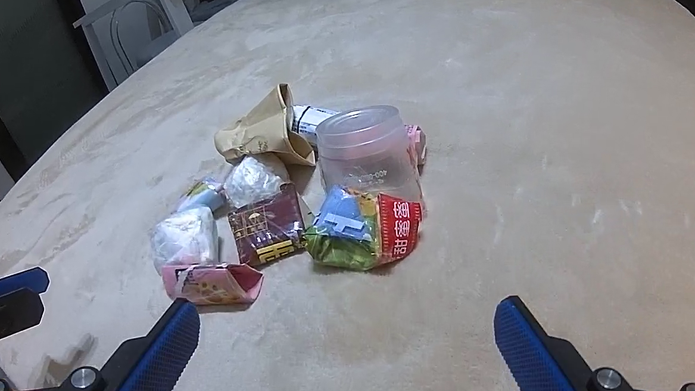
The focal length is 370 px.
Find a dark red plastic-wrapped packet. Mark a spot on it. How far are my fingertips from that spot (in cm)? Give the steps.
Where the fingertips would meet: at (346, 302), depth: about 12.9 cm
Dark red plastic-wrapped packet: at (270, 227), depth: about 25.3 cm
Forward = object depth - fingertip depth = 25.3 - 12.9 = 12.4 cm
Right of the fingertips: about -5.2 cm
Down from the fingertips: about -1.9 cm
Total distance = sqrt(forward^2 + right^2 + down^2) = sqrt(12.4^2 + (-5.2)^2 + (-1.9)^2) = 13.6 cm
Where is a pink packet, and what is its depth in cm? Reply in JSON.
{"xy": [221, 284], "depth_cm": 21.4}
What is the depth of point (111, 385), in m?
0.06
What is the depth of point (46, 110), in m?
1.11
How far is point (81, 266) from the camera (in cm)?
29.5
